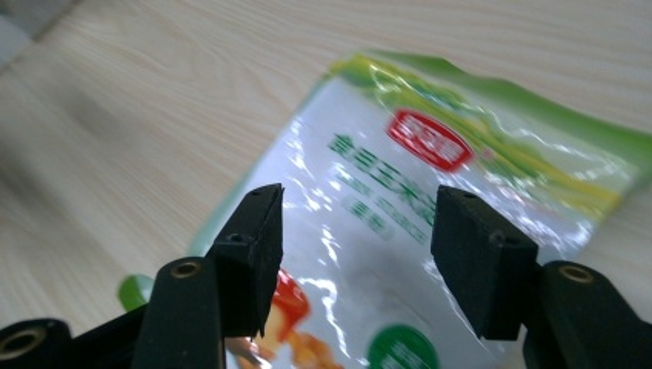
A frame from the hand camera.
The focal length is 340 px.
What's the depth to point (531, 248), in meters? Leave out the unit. 0.067
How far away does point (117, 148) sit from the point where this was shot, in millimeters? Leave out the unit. 239
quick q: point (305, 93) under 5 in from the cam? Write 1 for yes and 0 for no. 0
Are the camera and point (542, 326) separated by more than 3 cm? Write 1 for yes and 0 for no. 1
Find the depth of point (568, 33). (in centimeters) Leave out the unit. 19.5
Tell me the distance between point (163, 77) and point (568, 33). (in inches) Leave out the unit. 10.8
